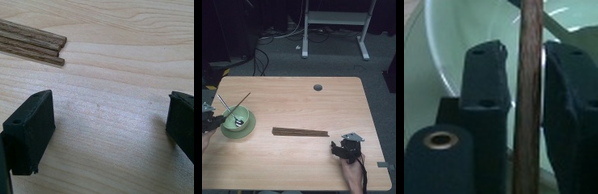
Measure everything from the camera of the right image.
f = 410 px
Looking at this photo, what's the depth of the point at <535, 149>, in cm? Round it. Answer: Depth: 9 centimetres.
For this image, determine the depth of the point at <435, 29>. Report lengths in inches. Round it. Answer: Maybe 5 inches.
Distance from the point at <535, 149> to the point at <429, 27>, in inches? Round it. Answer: approx 2 inches
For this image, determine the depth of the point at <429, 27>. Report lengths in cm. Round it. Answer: The camera is 12 centimetres from the point at <429, 27>.
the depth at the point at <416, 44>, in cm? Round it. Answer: Estimated at 19 centimetres.
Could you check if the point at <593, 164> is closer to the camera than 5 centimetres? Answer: No.
